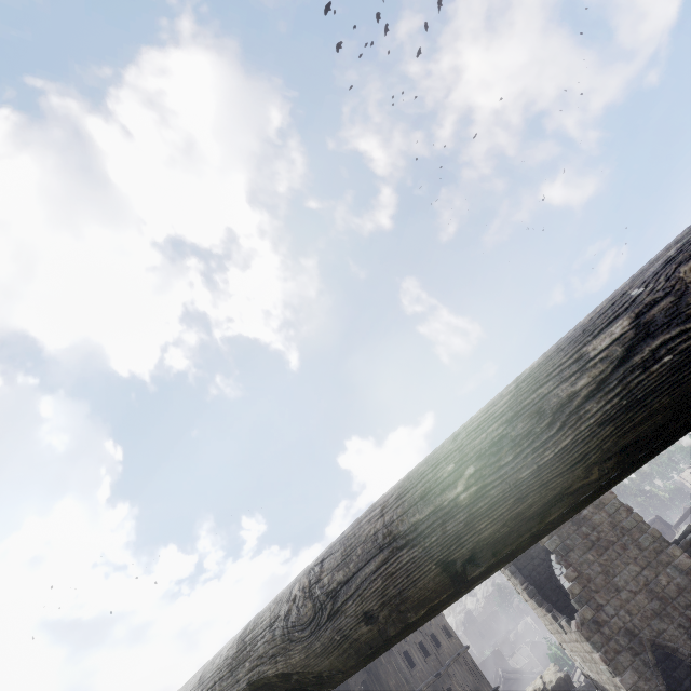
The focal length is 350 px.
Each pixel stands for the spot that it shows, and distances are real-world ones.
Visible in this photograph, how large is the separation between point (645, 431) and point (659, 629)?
833 inches

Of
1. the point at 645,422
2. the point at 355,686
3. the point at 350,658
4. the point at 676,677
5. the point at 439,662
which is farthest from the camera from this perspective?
the point at 439,662

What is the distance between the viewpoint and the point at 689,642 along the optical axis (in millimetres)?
13742

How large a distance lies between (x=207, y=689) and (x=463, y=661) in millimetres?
34182

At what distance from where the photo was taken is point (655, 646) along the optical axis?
1399cm

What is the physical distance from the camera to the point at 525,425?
45.4 inches

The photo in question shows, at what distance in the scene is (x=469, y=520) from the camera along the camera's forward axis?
1176 millimetres

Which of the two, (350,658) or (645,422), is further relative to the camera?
(350,658)

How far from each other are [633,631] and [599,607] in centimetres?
121

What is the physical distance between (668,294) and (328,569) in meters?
1.59

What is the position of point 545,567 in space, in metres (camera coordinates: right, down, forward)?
(11.99, 13.29, 20.69)

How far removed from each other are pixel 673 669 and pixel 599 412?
1069 inches

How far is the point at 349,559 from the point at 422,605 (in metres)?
0.32

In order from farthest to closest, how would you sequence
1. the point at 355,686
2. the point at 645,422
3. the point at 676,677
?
the point at 355,686 → the point at 676,677 → the point at 645,422

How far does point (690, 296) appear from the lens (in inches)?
38.7

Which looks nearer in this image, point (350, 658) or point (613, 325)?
point (613, 325)

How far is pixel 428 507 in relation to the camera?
1278 mm

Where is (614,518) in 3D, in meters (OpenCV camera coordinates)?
(13.15, 8.46, 16.86)

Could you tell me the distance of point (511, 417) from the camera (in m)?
1.19

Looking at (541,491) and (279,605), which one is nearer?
(541,491)

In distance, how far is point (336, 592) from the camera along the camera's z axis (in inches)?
55.7

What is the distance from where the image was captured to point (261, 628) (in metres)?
1.63

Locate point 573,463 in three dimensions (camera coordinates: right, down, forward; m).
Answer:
(0.71, 0.37, 1.07)
